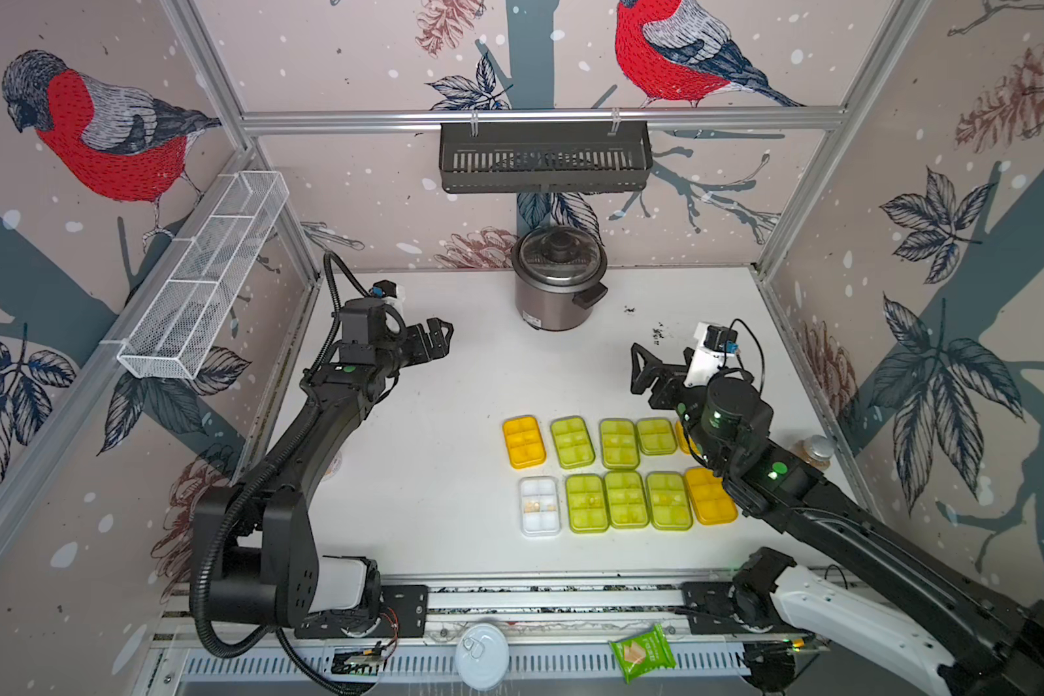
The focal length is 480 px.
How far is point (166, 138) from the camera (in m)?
0.79
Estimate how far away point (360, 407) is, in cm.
59.9
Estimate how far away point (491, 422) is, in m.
0.97
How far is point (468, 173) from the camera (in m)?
0.95
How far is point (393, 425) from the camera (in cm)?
96.4
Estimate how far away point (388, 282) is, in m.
0.79
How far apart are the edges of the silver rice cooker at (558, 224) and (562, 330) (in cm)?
25.0
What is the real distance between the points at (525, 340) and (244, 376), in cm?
60.7
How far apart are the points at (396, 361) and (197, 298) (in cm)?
34.1
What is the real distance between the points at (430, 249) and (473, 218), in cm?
15.8
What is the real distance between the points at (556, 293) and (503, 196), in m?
0.29
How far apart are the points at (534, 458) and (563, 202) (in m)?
0.60
